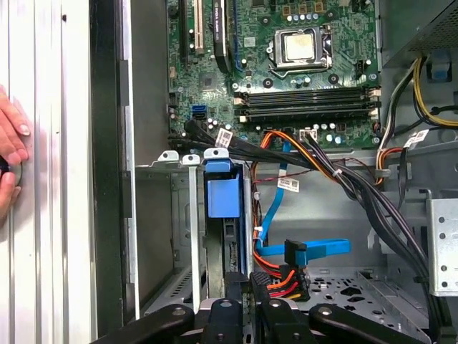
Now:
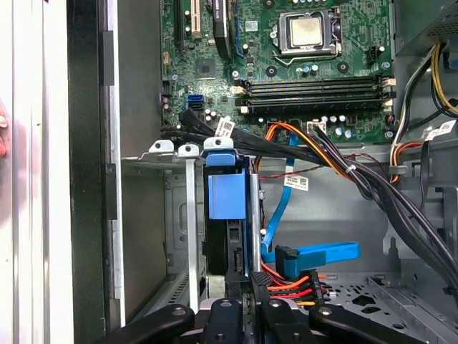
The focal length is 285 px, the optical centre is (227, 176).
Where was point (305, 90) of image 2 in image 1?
[298, 100]
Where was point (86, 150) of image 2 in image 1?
[107, 160]
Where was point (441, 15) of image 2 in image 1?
[418, 34]
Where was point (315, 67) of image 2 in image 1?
[308, 79]
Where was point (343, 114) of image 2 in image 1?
[334, 122]
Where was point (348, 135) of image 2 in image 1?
[338, 141]
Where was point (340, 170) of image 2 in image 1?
[328, 174]
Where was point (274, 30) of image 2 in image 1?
[270, 46]
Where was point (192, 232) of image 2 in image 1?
[194, 231]
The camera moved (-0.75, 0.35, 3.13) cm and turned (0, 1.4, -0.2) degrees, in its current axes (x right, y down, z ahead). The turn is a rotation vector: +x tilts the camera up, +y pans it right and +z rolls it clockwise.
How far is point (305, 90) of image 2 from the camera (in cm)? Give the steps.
Same point in image 1: (298, 100)
Lens distortion: small
With the camera's turn undone = (298, 100) rotated by (0, -1.4, 0.2) degrees = (291, 101)
Shift in x = 291 - 305 = -14 px
Pixels from centre = 291 - 227 = 64 px
Depth = (focal length × move right - pixels from centre × move ahead) / shift = (285 × (-0.75) - 64 × 3.13) / (-14) = (-213.75 - 200.32) / (-14) = -414.07 / (-14) = 29.6 cm
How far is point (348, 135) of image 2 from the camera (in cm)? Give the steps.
Same point in image 1: (338, 141)
Lens distortion: small
With the camera's turn undone = (338, 141) rotated by (0, -1.4, 0.2) degrees = (330, 142)
Shift in x = 330 - 348 = -18 px
Pixels from centre = 330 - 227 = 103 px
Depth = (focal length × move right - pixels from centre × move ahead) / shift = (285 × (-0.75) - 103 × 3.13) / (-18) = (-213.75 - 322.39) / (-18) = -536.14 / (-18) = 29.8 cm
